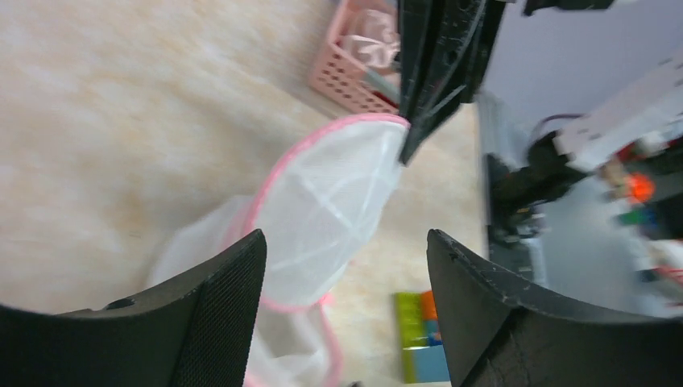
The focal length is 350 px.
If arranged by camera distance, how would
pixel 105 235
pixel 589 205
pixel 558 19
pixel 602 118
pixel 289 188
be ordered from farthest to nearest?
pixel 589 205
pixel 558 19
pixel 602 118
pixel 105 235
pixel 289 188

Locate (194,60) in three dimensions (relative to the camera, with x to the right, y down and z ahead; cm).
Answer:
(-18.6, -16.3, 42.2)

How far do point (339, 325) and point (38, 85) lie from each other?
364 mm

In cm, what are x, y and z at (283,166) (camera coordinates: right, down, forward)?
(-3.6, -1.5, 19.8)

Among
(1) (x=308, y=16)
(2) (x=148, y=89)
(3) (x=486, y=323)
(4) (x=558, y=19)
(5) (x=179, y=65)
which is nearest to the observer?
(3) (x=486, y=323)

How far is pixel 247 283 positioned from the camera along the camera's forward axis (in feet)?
0.389

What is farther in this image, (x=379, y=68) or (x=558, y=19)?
(x=558, y=19)

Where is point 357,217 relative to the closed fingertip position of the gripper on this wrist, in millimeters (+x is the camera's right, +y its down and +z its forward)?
(7, -3, 89)

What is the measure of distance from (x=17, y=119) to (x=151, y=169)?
109 mm

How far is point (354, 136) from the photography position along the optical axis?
0.700ft

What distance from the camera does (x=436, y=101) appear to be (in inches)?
9.82

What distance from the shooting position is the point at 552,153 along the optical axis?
0.524 m

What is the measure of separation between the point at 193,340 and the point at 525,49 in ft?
2.779

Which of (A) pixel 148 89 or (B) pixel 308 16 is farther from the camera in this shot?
(B) pixel 308 16

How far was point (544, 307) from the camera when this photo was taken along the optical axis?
2.71 inches

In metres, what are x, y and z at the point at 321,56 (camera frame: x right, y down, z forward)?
(-0.034, -0.182, 0.464)

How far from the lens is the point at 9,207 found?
264mm

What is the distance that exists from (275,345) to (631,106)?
1.665 ft

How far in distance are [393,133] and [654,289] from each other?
2.997 feet

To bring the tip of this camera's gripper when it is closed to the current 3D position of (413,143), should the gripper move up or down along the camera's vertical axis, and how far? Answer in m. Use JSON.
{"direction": "up", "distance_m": 0.055}

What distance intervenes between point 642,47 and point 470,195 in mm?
487

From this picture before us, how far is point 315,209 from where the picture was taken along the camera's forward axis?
0.215m

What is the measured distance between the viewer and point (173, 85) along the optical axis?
1.278ft

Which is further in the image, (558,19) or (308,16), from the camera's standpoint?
(558,19)

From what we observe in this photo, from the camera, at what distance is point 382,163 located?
0.235 metres

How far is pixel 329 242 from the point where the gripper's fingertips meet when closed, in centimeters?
8.7

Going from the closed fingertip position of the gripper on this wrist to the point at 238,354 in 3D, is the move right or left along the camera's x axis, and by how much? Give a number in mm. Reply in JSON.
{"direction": "left", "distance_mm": 34}
